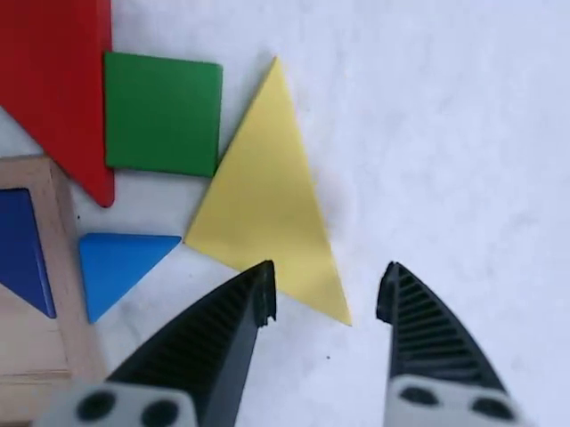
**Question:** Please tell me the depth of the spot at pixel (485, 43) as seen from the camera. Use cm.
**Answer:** about 13.5 cm

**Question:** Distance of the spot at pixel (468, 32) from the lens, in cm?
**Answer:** about 13.5 cm

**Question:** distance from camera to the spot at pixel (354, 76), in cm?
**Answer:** about 13.8 cm

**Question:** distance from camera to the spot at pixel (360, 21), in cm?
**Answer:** about 13.5 cm

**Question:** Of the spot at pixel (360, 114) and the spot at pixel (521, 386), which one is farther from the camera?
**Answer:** the spot at pixel (521, 386)

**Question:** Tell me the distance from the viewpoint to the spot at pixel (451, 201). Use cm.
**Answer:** about 14.8 cm

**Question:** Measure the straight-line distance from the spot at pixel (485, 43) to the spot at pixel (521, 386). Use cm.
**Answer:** about 14.0 cm

